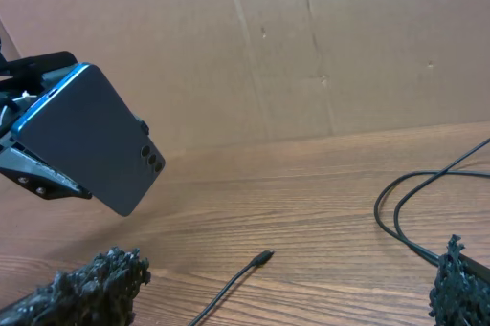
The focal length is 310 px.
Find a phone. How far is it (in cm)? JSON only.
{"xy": [78, 129], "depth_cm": 24.3}
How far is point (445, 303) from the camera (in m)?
0.09
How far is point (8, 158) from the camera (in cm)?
26.1
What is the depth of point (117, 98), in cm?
26.8
